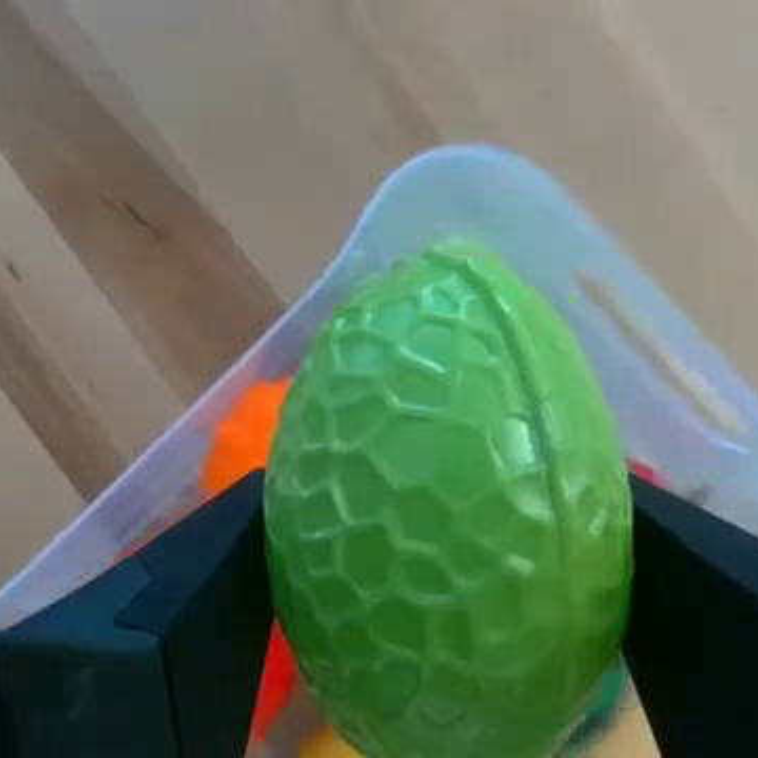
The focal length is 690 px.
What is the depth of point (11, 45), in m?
0.22
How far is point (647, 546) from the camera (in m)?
0.08
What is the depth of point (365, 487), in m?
0.07
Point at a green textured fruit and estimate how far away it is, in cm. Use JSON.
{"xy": [447, 485], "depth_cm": 7.1}
